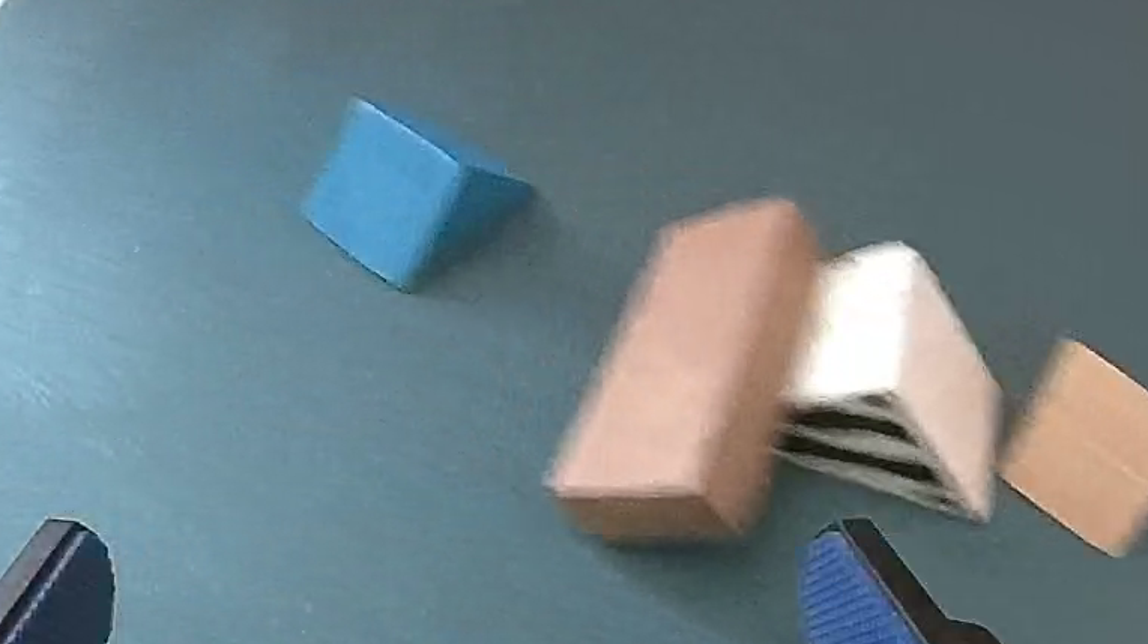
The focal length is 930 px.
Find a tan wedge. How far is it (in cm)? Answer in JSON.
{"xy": [1102, 446], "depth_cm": 13.2}
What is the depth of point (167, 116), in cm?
21.4
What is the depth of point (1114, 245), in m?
0.176
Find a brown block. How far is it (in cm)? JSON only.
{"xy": [685, 401], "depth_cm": 13.2}
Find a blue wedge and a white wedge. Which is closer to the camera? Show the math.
Blue wedge: pixel (410, 209), depth ≈ 17.5 cm
White wedge: pixel (896, 386), depth ≈ 12.6 cm
Depths: 12.6 < 17.5
Closer: white wedge
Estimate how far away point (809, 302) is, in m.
0.146
